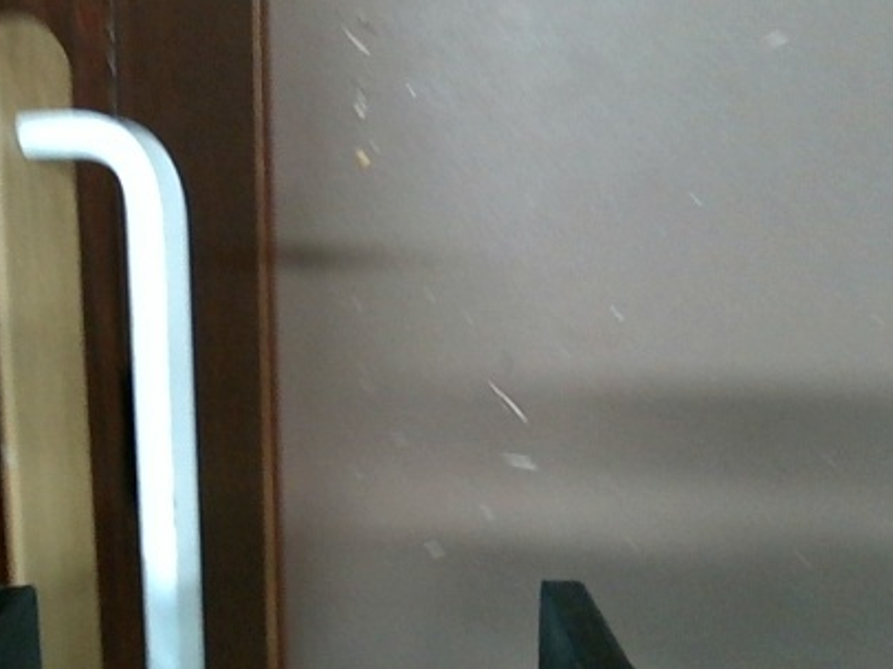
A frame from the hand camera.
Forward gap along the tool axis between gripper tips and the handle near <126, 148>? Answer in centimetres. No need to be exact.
1 cm
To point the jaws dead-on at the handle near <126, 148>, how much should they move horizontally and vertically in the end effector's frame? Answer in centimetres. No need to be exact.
left by 3 cm, up by 9 cm
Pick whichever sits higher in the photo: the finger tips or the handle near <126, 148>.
the handle near <126, 148>
